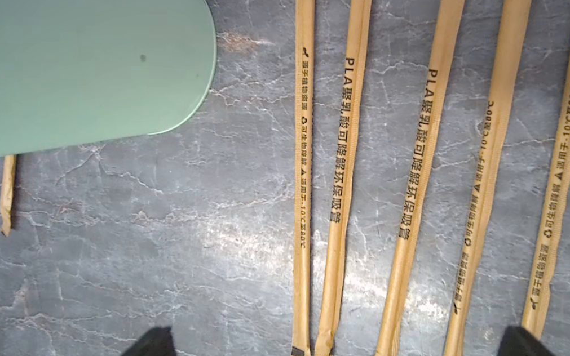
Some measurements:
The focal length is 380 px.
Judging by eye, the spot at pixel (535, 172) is 185 millimeters from the camera.
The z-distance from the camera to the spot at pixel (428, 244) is 212 millimeters.
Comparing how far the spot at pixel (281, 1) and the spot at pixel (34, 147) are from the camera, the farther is the spot at pixel (281, 1).
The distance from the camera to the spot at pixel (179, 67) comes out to 208 millimeters.
